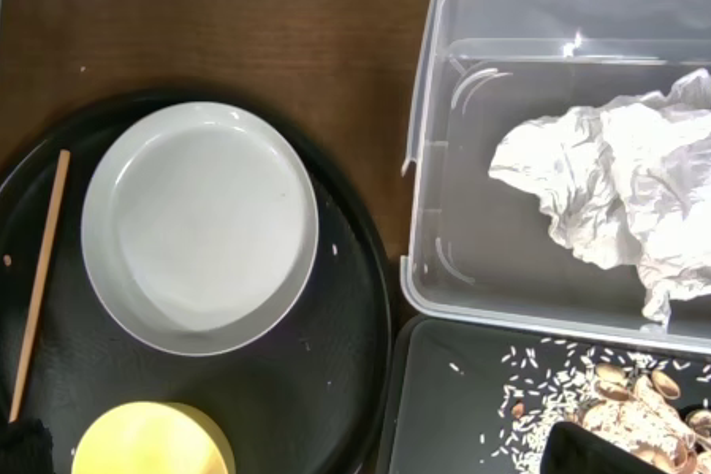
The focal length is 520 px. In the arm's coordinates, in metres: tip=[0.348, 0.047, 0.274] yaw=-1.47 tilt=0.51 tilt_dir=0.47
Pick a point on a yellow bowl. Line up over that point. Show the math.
Yellow bowl: pixel (155, 457)
Spot straight below the gripper: (373, 325)
Gap right in the image ≈ -0.165 m
Gap up in the image ≈ -0.105 m
Image right, in the arm's axes = (cos(yaw), sin(yaw)) = (cos(-1.47), sin(-1.47)) = (0.101, -0.995)
Image up, in the arm's axes = (-sin(yaw), cos(yaw)) = (0.995, 0.101)
Move = gap right × image right + gap up × image up = -0.165 × (0.101, -0.995) + (-0.105) × (0.995, 0.101) = (-0.121, 0.154) m
New position = tip + move = (0.348, 0.047) + (-0.121, 0.154) = (0.227, 0.201) m
Distance to move = √((-0.121)² + 0.154²) = 0.196 m
Lined up to begin with (within 0.02 m)? 0.196 ≥ 0.02, so no
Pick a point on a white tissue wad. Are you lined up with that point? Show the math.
White tissue wad: pixel (662, 175)
Spot straight below the gripper: (373, 325)
Gap right in the image ≈ 0.170 m
Gap up in the image ≈ 0.093 m
Image right, in the arm's axes = (cos(yaw), sin(yaw)) = (cos(-1.47), sin(-1.47)) = (0.101, -0.995)
Image up, in the arm's axes = (-sin(yaw), cos(yaw)) = (0.995, 0.101)
Move = gap right × image right + gap up × image up = 0.170 × (0.101, -0.995) + 0.093 × (0.995, 0.101) = (0.110, -0.160) m
New position = tip + move = (0.348, 0.047) + (0.110, -0.160) = (0.458, -0.113) m
Distance to move = √(0.110² + (-0.160)²) = 0.194 m
Lined up (within 0.02 m)? 0.194 ≥ 0.02, so no
